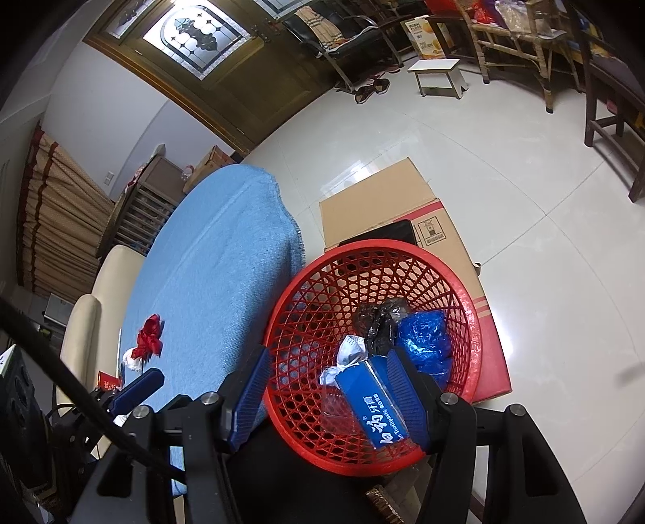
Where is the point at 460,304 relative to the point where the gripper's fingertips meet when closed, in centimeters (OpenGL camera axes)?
(11.3, 1.9, -6.1)

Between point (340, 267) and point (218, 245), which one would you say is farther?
point (218, 245)

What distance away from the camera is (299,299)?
31.2 cm

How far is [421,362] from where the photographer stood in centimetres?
24.7

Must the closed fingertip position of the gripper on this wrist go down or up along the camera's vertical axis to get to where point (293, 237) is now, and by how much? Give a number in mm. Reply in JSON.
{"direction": "up", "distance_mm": 98}

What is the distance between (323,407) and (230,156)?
2752 millimetres

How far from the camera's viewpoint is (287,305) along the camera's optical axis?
1.003ft

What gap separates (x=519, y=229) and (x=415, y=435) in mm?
872

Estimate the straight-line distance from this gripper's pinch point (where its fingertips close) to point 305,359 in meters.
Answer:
0.210

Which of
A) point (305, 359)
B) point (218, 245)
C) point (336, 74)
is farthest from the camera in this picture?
point (336, 74)

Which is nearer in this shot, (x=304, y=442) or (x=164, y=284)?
(x=304, y=442)

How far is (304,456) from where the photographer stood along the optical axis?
0.661 feet

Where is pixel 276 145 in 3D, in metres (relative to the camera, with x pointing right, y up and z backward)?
(-0.466, 1.296, -2.020)

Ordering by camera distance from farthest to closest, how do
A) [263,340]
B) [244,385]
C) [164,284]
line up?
[164,284], [263,340], [244,385]

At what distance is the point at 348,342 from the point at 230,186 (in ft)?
1.272

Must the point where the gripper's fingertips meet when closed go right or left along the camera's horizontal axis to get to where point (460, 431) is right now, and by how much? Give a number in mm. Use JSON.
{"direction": "right", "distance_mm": 39}

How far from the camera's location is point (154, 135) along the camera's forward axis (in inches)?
69.17

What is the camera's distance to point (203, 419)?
6.2 cm

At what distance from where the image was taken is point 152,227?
6.313 ft

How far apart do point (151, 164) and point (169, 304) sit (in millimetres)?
2239

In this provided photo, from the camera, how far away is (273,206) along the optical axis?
0.354 m

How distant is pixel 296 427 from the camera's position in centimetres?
24.1

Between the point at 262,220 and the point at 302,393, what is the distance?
23.8 centimetres

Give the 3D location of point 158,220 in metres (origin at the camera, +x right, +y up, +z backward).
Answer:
(-1.596, 0.605, -1.906)

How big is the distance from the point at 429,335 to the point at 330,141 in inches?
64.36

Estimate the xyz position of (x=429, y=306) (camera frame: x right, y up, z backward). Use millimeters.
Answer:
(129, -28, -293)

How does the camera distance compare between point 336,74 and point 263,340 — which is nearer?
point 263,340
